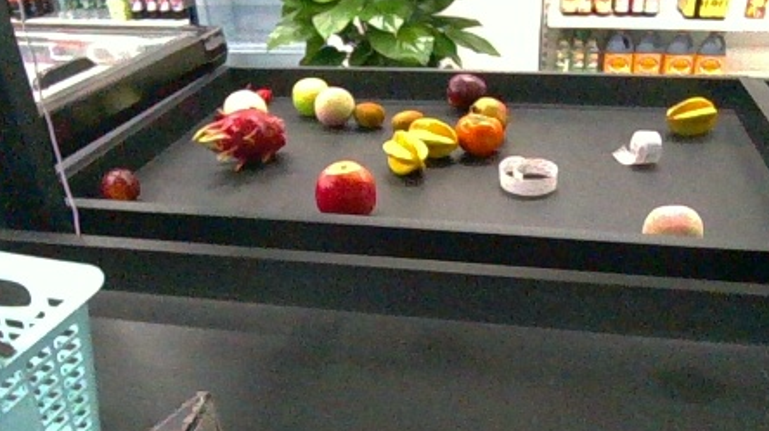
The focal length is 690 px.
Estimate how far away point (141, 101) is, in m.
1.328
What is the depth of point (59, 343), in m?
0.553
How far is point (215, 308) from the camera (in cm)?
86.8
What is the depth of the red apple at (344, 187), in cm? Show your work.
Physical size ≈ 8.9 cm
Edges: (316, 187), (374, 187)
Size in the image = 374 - 316 = 58 px
Distance = focal length * physical size / size in the image = 690 * 8.9 / 58 = 105.9 cm
